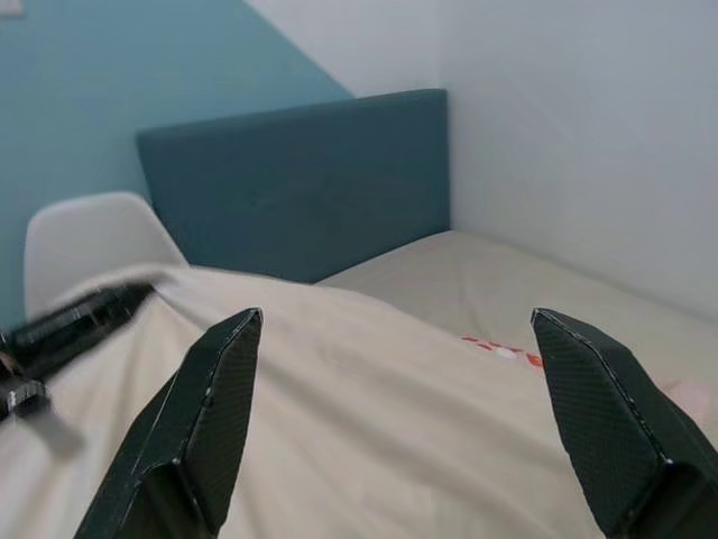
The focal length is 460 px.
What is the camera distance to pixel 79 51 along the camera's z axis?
0.89m

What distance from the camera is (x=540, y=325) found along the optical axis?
11.5cm

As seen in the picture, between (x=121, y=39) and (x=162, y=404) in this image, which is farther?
(x=121, y=39)

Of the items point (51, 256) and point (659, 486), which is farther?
point (51, 256)

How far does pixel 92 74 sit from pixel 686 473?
1.10 metres

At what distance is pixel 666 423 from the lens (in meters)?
0.07

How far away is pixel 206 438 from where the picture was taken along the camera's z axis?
76mm

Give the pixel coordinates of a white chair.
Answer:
(84, 240)

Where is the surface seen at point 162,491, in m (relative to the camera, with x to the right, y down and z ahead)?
(-0.029, 0.034, 0.068)

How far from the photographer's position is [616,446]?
0.257 ft

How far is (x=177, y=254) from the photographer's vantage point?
3.308 ft

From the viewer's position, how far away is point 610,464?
0.08 m

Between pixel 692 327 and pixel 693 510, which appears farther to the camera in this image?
pixel 692 327

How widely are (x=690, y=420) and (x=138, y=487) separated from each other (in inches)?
3.55

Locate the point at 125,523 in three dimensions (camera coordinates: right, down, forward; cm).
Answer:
(-3.2, 3.5, 6.2)

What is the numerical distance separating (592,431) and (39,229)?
42.69 inches

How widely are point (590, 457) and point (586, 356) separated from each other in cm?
1.9

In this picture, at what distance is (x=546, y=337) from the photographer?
0.356 ft
